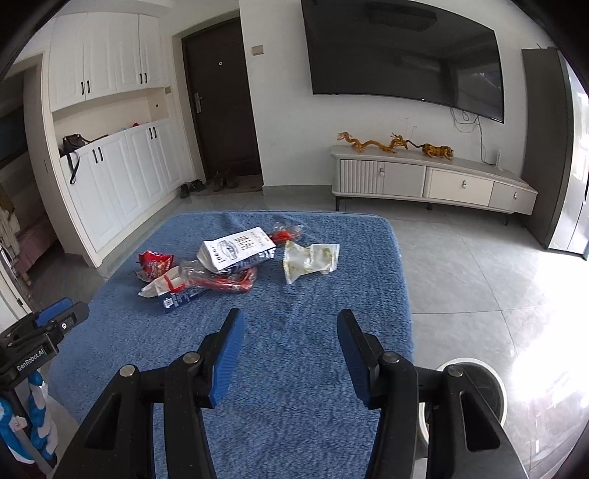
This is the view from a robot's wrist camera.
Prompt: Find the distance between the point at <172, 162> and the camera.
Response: roughly 209.2 cm

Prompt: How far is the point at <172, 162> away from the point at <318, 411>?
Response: roughly 260.7 cm

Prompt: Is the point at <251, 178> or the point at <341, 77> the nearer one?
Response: the point at <341, 77>

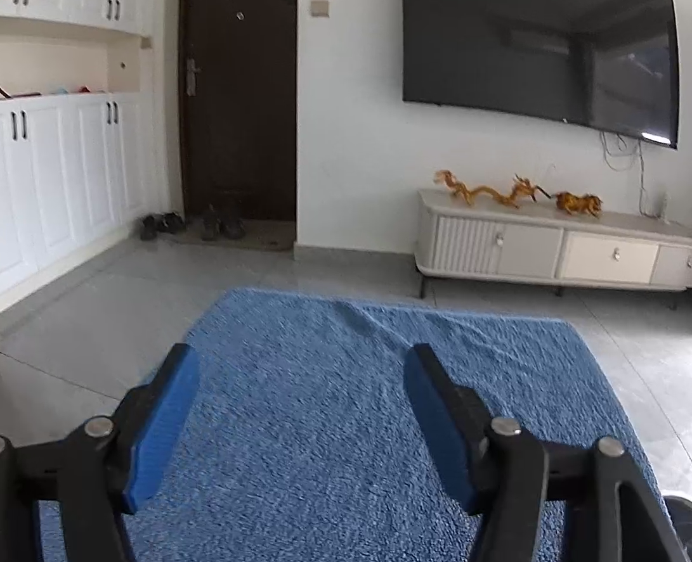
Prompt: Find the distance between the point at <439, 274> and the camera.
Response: roughly 160.9 cm

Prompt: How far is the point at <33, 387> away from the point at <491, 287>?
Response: roughly 192.1 cm

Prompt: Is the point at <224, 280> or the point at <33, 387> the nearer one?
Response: the point at <33, 387>

